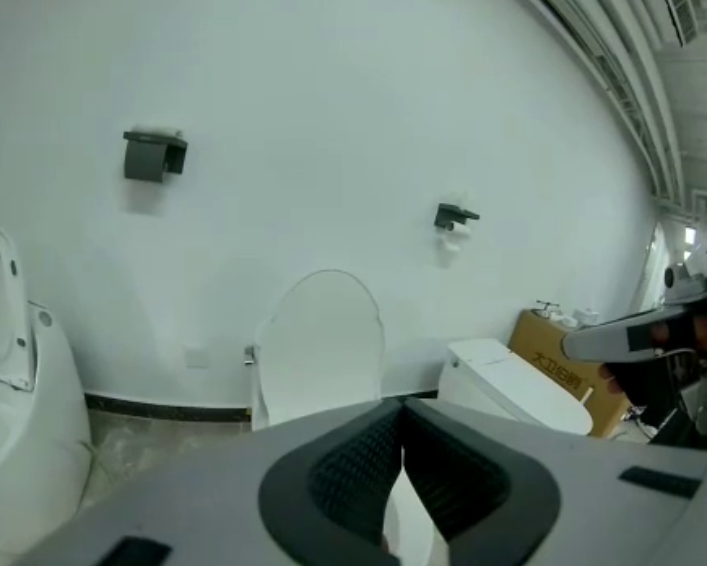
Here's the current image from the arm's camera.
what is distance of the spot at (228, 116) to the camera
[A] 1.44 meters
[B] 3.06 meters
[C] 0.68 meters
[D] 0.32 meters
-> [C] 0.68 meters
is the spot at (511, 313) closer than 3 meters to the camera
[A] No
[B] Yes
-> [B] Yes
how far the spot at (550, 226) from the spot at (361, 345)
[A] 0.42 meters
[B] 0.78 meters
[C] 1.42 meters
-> [C] 1.42 meters
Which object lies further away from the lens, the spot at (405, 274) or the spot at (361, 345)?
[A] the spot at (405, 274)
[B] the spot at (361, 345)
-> [A] the spot at (405, 274)
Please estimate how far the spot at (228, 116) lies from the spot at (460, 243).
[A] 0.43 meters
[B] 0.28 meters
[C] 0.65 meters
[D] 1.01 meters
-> [D] 1.01 meters
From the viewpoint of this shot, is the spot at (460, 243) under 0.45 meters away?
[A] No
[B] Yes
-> [A] No
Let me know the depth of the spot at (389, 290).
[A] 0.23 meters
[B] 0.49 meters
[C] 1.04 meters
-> [C] 1.04 meters
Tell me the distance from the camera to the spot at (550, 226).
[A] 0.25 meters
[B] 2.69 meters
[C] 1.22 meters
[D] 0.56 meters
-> [C] 1.22 meters
